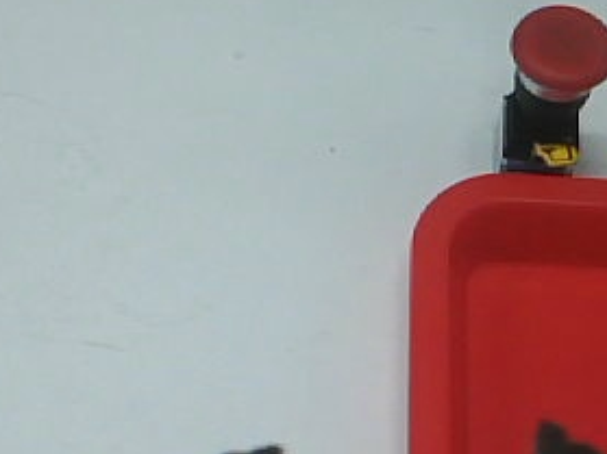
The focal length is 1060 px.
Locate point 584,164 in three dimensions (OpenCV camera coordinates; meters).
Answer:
(0.118, -0.027, 0.443)

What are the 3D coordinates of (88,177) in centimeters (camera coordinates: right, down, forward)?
(-8.5, -2.0, 43.5)

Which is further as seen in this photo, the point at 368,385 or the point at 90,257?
the point at 90,257

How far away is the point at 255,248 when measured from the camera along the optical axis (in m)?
0.417

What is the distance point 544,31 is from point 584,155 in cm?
8.2

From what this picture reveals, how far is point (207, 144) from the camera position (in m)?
0.445

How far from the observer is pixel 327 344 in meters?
0.394

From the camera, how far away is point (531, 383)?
384 mm

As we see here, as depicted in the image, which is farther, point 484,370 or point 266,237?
point 266,237

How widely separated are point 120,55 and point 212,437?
181mm

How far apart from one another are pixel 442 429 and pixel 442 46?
0.652 ft

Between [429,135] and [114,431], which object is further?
[429,135]

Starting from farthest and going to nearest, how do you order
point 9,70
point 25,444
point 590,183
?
point 9,70 > point 590,183 > point 25,444

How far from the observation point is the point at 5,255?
1.361 ft

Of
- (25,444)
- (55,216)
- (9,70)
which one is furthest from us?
(9,70)

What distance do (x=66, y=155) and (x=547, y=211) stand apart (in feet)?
0.631

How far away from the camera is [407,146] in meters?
0.445

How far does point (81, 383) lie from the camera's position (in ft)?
1.266

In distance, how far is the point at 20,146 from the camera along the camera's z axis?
44.3 cm

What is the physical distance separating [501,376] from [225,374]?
10.1 cm

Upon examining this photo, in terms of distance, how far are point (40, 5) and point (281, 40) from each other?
0.105 metres

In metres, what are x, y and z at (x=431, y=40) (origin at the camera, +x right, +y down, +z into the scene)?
(0.058, -0.084, 0.479)

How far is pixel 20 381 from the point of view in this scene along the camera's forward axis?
15.22 inches
